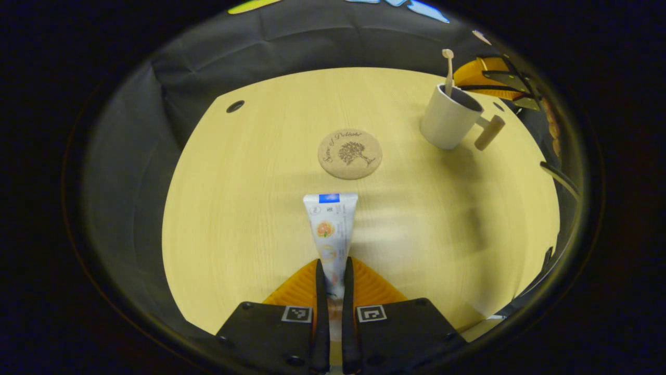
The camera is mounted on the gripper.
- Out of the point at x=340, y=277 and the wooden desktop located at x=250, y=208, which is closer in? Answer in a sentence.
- The point at x=340, y=277 is the nearer one.
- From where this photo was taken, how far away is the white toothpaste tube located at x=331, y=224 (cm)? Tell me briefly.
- Roughly 10.9 centimeters.
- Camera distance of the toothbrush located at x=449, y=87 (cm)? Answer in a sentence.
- It's roughly 14.6 centimeters from the lens.
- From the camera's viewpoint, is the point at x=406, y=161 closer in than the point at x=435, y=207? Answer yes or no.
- No.
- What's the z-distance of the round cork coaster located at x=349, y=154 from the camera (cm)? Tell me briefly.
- 21.4 centimeters from the camera.
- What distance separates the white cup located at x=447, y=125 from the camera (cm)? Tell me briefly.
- About 17.2 centimeters from the camera.
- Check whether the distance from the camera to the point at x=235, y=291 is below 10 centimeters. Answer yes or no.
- No.
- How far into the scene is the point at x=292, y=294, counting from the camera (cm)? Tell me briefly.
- Close to 8.1 centimeters.
